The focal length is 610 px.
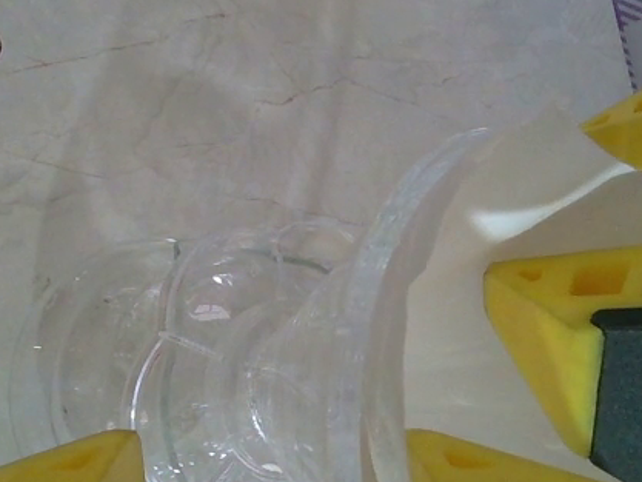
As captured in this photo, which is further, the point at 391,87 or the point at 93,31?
the point at 391,87

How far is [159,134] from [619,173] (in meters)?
0.188

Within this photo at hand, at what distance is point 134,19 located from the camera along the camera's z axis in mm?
258

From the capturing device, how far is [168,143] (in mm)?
262

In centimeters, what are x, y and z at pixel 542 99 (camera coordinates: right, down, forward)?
(17.5, -11.2, 49.4)

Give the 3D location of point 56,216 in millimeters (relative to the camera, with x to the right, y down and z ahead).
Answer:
(-102, -10, 224)

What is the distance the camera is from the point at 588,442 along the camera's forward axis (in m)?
0.120

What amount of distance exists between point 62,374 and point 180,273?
0.065m

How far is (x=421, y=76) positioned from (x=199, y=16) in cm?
16.3

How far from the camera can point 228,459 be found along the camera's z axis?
0.261 metres

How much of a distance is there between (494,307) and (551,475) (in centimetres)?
6.4

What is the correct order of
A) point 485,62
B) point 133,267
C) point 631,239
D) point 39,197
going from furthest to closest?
point 485,62 → point 133,267 → point 39,197 → point 631,239

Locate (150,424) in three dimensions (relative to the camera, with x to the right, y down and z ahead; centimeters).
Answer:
(-6.9, 7.4, 24.0)

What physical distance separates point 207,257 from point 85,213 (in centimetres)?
5.8

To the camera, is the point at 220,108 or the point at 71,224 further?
the point at 220,108

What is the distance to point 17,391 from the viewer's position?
0.207 meters

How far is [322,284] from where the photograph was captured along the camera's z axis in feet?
1.013

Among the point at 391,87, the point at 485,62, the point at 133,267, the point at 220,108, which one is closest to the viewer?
the point at 133,267

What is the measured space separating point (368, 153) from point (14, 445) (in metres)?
0.233

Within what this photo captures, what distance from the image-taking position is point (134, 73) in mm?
255

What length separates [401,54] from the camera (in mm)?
381

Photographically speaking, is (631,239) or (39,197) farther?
(39,197)

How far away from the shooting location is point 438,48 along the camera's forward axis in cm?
40.8
